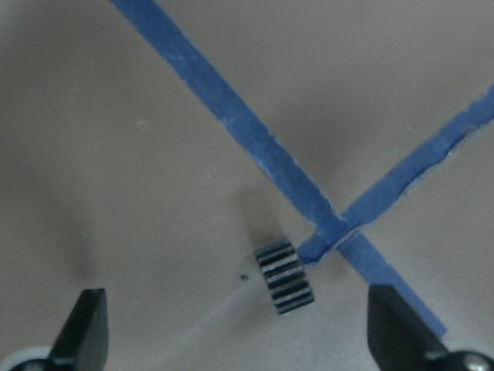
Would you say the bearing gear sits to the right of the claw? Return JSON. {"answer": true}
Seen in this image, does the gripper lie left or right of the blue tape crossing? Return JSON. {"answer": "left"}
